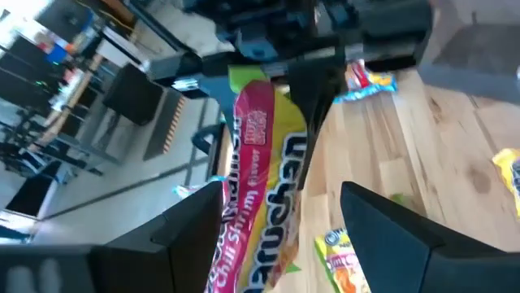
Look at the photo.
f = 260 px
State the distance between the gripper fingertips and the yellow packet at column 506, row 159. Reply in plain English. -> Straight-line range from the fingertips to the yellow packet at column 506, row 159: 320 millimetres.
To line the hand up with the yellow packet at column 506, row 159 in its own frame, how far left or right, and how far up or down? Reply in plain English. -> To line the gripper up with the yellow packet at column 506, row 159 in its own frame, it should move 263 millimetres right and 55 millimetres down.
